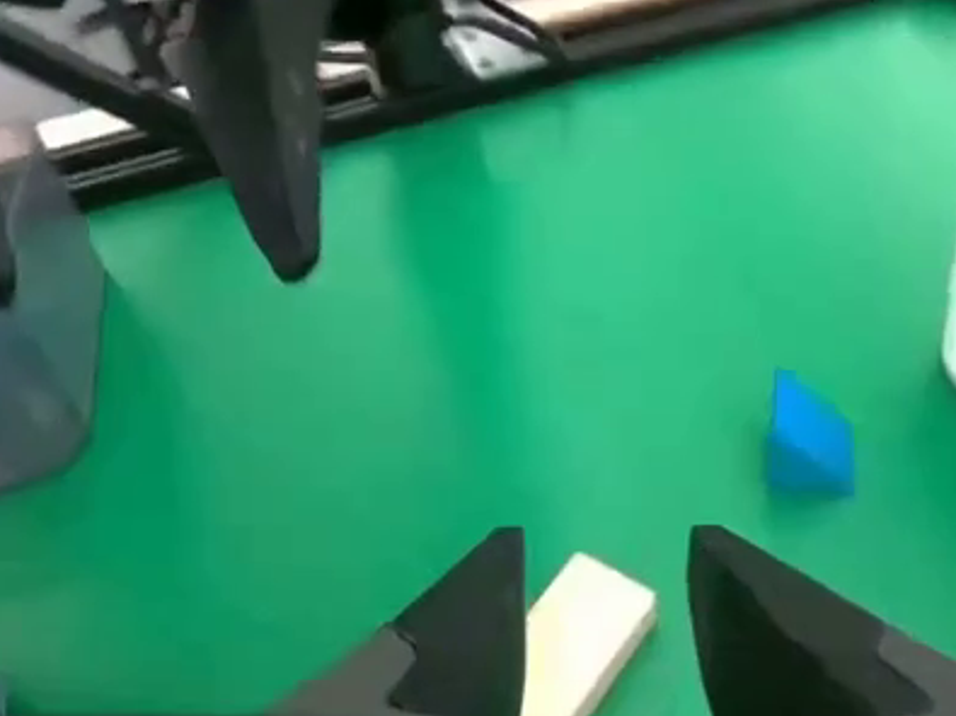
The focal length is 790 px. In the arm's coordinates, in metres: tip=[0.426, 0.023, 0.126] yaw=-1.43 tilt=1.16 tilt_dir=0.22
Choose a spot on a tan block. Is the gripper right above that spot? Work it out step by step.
Tan block: at (574, 649)
Spot straight below the gripper: below the picture
Offset right in the picture: about -0.019 m
Offset up in the picture: about 0.053 m
Picture right, in the arm's axes = (cos(yaw), sin(yaw)) = (cos(-1.43), sin(-1.43)) = (0.140, -0.990)
Picture up, in the arm's axes = (-sin(yaw), cos(yaw)) = (0.990, 0.140)
Move = offset right * picture right + offset up * picture up = -0.019 * (0.140, -0.990) + 0.053 * (0.990, 0.140) = (0.050, 0.026) m
New position = tip + move = (0.426, 0.023) + (0.050, 0.026) = (0.476, 0.049) m
Distance to move = sqrt(0.050^2 + 0.026^2) = 0.056 m
Lined up (within 0.02 m)? 0.056 >= 0.02, so no
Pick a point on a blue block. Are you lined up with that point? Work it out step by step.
Blue block: at (811, 439)
Spot straight below the gripper: below the picture
Offset right in the picture: about 0.064 m
Offset up in the picture: about 0.119 m
Picture right, in the arm's axes = (cos(yaw), sin(yaw)) = (cos(-1.43), sin(-1.43)) = (0.140, -0.990)
Picture up, in the arm's axes = (-sin(yaw), cos(yaw)) = (0.990, 0.140)
Move = offset right * picture right + offset up * picture up = 0.064 * (0.140, -0.990) + 0.119 * (0.990, 0.140) = (0.127, -0.047) m
New position = tip + move = (0.426, 0.023) + (0.127, -0.047) = (0.553, -0.024) m
Distance to move = sqrt(0.127^2 + (-0.047)^2) = 0.135 m
Lined up (within 0.02 m)? 0.135 >= 0.02, so no
